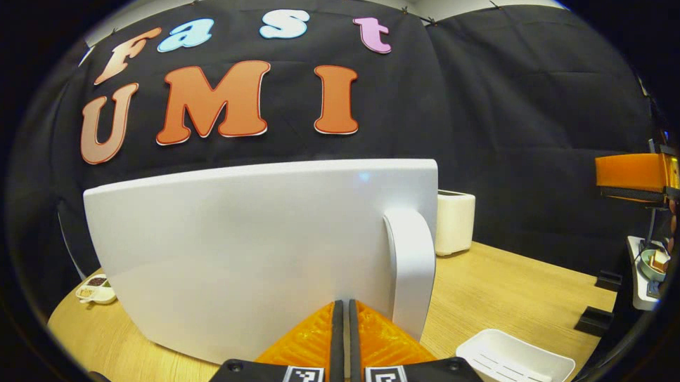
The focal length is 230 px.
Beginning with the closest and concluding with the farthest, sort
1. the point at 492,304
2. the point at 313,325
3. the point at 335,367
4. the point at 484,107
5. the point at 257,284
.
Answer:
the point at 335,367 → the point at 313,325 → the point at 257,284 → the point at 492,304 → the point at 484,107

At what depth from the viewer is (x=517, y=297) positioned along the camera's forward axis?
26.9 cm

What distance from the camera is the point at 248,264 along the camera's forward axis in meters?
0.121

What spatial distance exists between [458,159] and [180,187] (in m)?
0.821

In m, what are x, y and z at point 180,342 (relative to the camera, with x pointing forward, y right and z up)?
(0.116, -0.145, -0.148)

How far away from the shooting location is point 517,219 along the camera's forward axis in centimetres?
65.8

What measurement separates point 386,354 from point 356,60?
949mm

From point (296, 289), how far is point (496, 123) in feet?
3.294

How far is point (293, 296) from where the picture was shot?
125mm

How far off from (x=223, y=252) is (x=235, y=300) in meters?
0.040

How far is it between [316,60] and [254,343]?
887mm

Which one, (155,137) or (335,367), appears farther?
(155,137)

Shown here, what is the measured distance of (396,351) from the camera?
0.071 meters

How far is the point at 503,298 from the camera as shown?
10.96 inches

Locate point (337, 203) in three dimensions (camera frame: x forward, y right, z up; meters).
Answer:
(0.125, -0.001, -0.008)

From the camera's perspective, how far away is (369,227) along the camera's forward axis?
12.6 cm

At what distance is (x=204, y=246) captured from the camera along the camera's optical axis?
0.116 m

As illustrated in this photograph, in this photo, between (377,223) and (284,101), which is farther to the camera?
(284,101)

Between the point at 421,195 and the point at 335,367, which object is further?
the point at 421,195

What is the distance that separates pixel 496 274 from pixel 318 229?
1.526ft

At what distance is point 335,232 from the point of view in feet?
0.410

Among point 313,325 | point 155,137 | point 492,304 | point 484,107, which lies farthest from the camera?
point 484,107

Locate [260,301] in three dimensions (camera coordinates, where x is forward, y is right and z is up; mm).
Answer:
(123, -52, -80)
